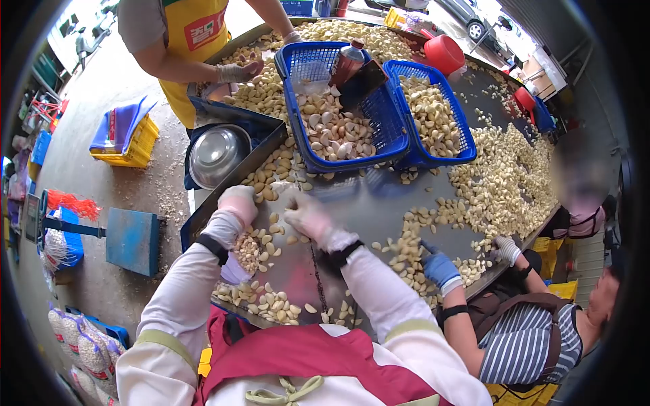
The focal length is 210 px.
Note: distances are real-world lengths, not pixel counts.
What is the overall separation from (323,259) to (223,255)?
0.659 feet

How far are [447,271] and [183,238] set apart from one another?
2.131 feet

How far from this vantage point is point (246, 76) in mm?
493

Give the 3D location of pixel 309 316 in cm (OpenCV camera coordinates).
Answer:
(-2.3, 28.2, 45.0)

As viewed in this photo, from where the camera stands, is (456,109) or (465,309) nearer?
(465,309)

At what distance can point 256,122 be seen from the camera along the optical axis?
0.491 meters

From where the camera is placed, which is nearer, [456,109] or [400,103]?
[400,103]

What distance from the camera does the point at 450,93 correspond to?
18.74 inches

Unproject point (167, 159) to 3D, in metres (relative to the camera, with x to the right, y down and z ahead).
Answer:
(-1.125, -0.306, 1.216)

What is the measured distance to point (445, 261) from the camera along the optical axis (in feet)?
1.458

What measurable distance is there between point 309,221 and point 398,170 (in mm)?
331

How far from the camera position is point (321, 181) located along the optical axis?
0.544 metres

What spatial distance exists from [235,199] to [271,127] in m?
0.209

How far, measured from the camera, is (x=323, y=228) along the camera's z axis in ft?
1.248

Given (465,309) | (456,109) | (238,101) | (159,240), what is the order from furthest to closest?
(159,240) → (238,101) → (456,109) → (465,309)

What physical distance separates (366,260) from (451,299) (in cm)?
26.0

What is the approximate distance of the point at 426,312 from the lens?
0.910ft

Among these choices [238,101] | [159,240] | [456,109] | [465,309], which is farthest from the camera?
[159,240]

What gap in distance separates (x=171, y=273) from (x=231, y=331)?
267mm

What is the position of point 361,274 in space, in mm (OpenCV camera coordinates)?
(76, 130, 346)

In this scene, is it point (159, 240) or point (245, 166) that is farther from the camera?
point (159, 240)

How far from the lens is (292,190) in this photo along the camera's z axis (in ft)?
1.698

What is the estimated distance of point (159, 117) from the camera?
1.297 m
